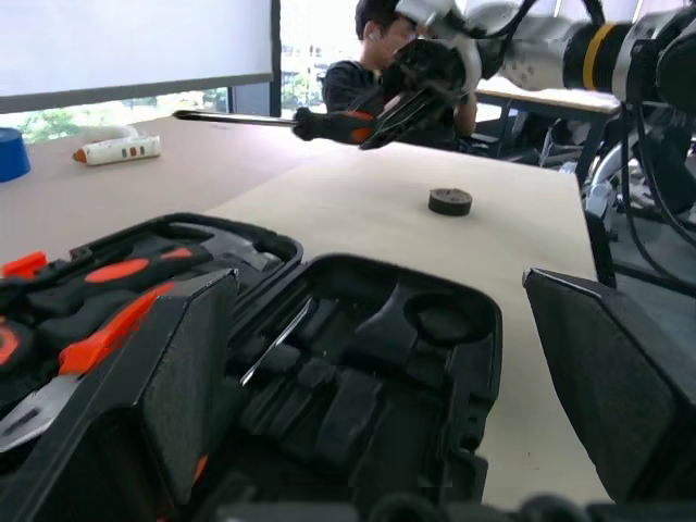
<question>Can you tell how far the point at [198, 220] is from the camera?</question>
<answer>35.8 cm</answer>
<question>distance camera the point at [345, 86]</question>
<answer>110.7 cm</answer>
<question>Quick sanity check: the point at [294, 405] more than 27 cm out from the camera? Yes or no?</question>
<answer>No</answer>
<question>Distance of the point at [485, 33] from the lens?</question>
<answer>37.9 cm</answer>
<question>How far into the scene is the point at [107, 309], counting from the camera?</question>
<answer>24.4 cm</answer>
<question>How much distance separates the camera from the point at [417, 57]?</question>
<answer>35.2 cm</answer>
<question>What's the straight distance from the point at [345, 86] over to the point at [485, 33]?</question>
<answer>78.1 cm</answer>
<question>Depth reading at the point at [259, 253]?</question>
<answer>32.4 cm</answer>
